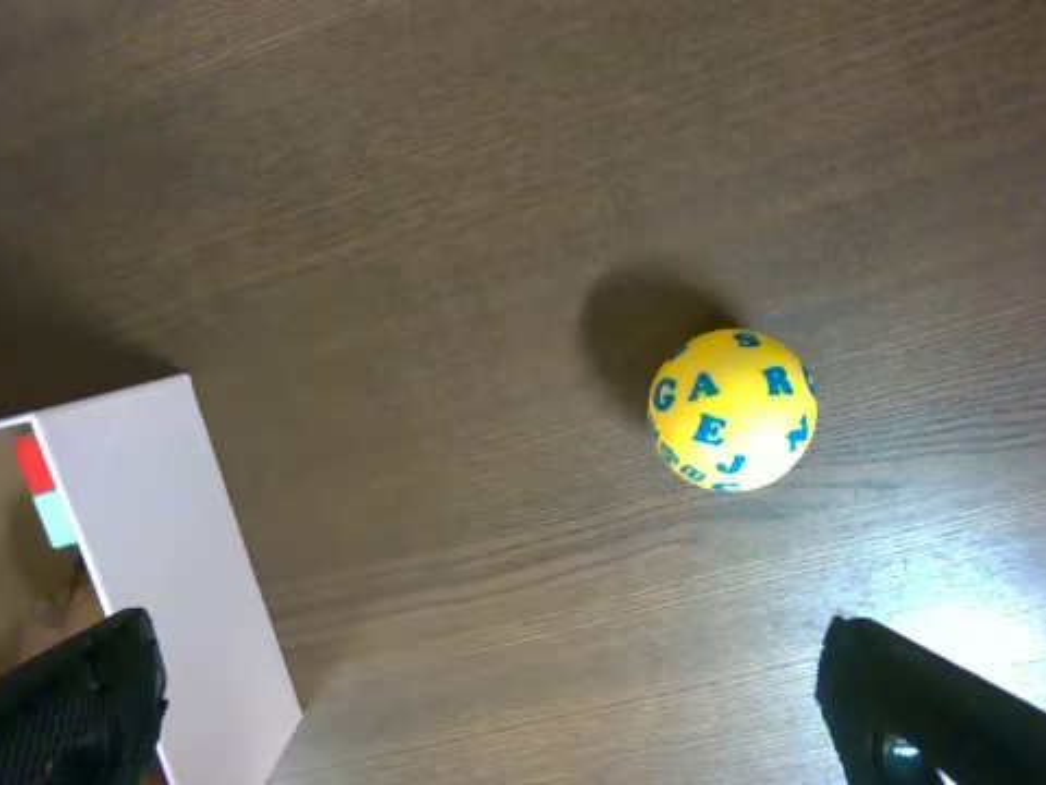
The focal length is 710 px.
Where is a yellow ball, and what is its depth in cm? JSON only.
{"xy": [731, 408], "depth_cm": 26.2}
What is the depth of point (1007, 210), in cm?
30.3
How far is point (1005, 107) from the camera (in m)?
0.297
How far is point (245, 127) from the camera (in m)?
0.320
